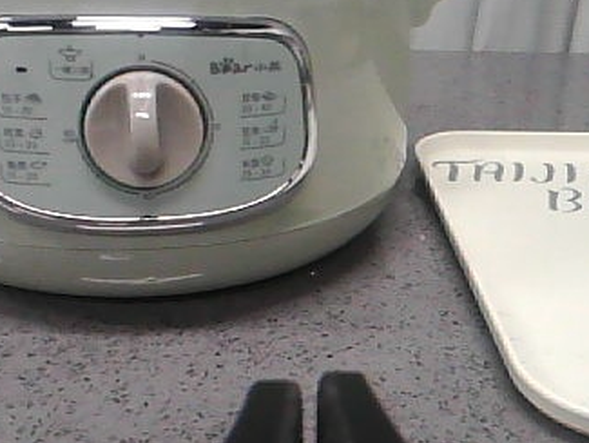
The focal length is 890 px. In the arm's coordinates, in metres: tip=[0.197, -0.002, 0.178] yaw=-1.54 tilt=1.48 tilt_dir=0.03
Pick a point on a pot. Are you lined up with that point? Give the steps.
Pot: at (131, 93)
Where the gripper would land, going straight down: below the image
Error right in the image ≈ -0.051 m
Error up in the image ≈ 0.180 m
Image right, in the arm's axes = (cos(yaw), sin(yaw)) = (cos(-1.54), sin(-1.54)) = (0.031, -1.000)
Image up, in the arm's axes = (-sin(yaw), cos(yaw)) = (1.000, 0.031)
Move = error right × image right + error up × image up = -0.051 × (0.031, -1.000) + 0.180 × (1.000, 0.031) = (0.178, 0.057) m
Goal = tip + move = (0.197, -0.002) + (0.178, 0.057) = (0.375, 0.055) m
Length of the move = √(0.178² + 0.057²) = 0.187 m
Lined up (within 0.02 m)? 0.187 ≥ 0.02, so no
